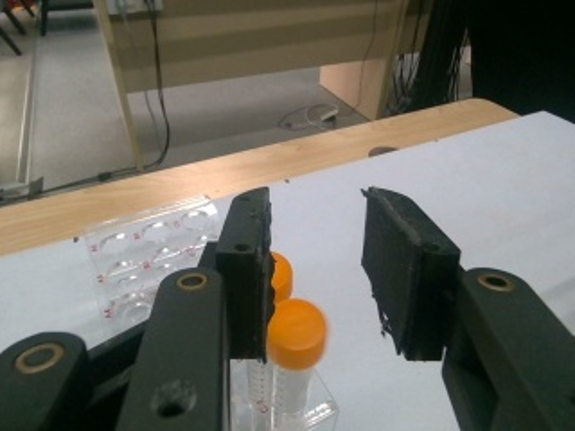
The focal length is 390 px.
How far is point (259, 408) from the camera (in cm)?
14.8
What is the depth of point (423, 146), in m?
0.451
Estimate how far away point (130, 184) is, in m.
0.421
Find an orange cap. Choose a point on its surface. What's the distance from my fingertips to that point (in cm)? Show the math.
Where the fingertips would meet: pixel (312, 222), depth: about 11.2 cm
Orange cap: pixel (295, 345), depth: about 11.9 cm
Ahead = object depth - fingertip depth = 11.9 - 11.2 = 0.7 cm
Right of the fingertips: about -0.5 cm
Down from the fingertips: about 3.8 cm
Distance = sqrt(ahead^2 + right^2 + down^2) = sqrt(0.7^2 + (-0.5)^2 + 3.8^2) = 3.9 cm
